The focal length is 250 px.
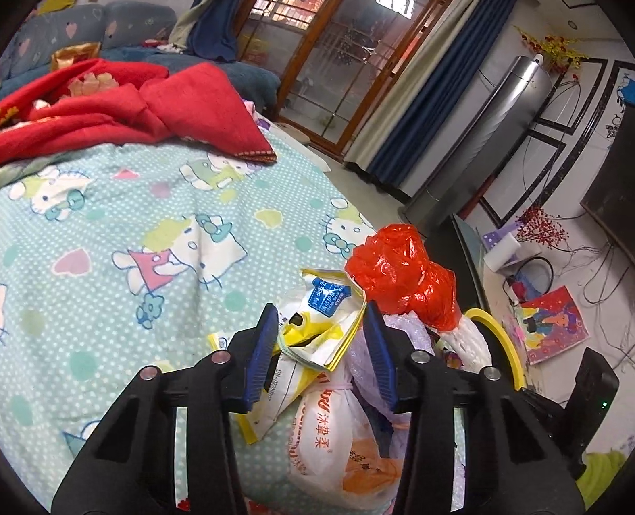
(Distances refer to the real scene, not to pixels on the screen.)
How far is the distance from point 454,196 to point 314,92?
157.3 cm

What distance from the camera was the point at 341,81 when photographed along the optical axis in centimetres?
185.2

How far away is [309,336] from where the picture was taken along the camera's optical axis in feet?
0.369

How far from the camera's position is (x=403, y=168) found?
75.58 inches

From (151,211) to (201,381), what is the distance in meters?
0.187

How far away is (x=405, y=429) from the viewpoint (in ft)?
0.366

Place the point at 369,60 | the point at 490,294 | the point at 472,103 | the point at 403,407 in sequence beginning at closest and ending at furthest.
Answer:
the point at 403,407
the point at 490,294
the point at 472,103
the point at 369,60

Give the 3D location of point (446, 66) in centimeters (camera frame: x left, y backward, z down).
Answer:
(-96.9, -125.0, -142.5)

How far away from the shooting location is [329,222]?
0.311m

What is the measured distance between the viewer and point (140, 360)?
0.375 feet

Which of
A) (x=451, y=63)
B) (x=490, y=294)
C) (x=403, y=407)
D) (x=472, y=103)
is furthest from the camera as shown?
(x=472, y=103)

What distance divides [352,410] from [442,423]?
3.42 inches

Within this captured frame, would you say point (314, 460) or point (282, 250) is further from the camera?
point (282, 250)

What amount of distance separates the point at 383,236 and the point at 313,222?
0.141m

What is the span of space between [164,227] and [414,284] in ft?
0.671

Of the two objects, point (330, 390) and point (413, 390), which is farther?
point (330, 390)

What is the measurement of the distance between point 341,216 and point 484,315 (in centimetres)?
43.0

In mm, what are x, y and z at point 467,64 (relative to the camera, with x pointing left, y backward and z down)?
(-1159, -1193, -1475)

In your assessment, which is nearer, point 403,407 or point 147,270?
point 403,407

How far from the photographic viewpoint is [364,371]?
12.6 cm

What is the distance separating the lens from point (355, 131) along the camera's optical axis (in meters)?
2.048

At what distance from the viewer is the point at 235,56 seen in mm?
1524

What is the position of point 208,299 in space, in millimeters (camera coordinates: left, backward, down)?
(80, -168, 31)
